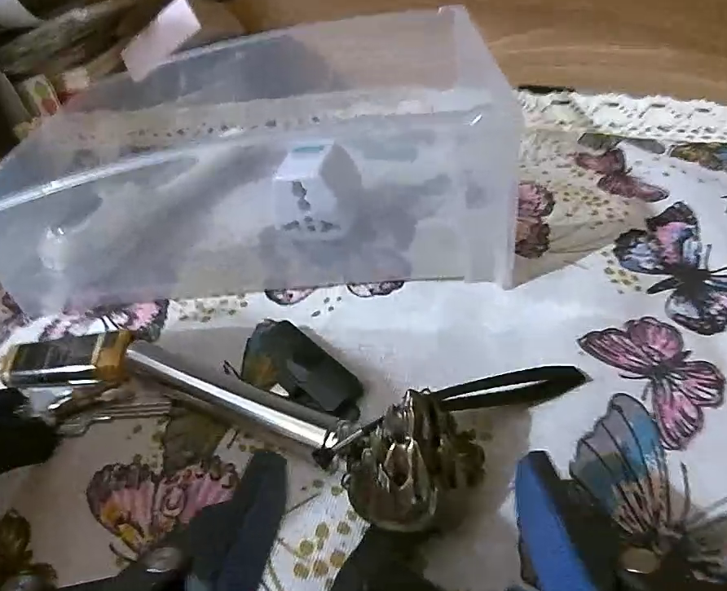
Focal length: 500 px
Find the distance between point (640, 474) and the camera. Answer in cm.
roughly 12.7cm
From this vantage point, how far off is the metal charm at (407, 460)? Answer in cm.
roughly 12.2cm
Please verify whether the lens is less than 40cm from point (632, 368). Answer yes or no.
yes
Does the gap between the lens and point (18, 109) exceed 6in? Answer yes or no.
yes
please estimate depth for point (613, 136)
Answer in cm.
roughly 26.9cm
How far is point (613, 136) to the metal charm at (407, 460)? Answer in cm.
roughly 24.6cm
